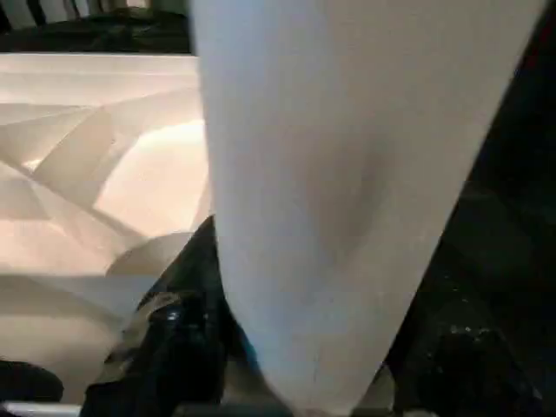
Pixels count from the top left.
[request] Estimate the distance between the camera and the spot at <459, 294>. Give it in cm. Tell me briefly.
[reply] Roughly 7.1 centimetres.
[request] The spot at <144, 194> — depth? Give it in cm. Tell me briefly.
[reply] Somewhere near 23.0 centimetres.
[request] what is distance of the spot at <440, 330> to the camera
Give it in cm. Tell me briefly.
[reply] Around 6.5 centimetres.
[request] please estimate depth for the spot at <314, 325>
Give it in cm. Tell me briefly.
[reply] Roughly 6.5 centimetres.
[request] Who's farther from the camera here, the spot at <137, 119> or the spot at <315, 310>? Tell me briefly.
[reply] The spot at <137, 119>, by depth.
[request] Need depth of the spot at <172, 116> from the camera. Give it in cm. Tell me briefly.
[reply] I'd estimate 30.5 centimetres.
